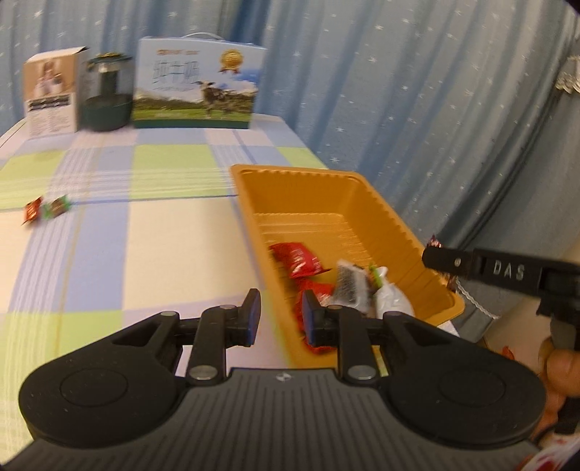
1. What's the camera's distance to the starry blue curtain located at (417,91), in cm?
Approx. 77.7cm
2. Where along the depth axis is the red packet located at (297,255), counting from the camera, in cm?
Approx. 29.7cm
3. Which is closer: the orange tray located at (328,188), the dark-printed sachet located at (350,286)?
The dark-printed sachet
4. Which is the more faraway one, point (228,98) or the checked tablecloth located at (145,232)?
Point (228,98)
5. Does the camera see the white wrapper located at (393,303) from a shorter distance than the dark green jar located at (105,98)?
Yes
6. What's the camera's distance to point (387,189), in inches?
Approx. 42.4in
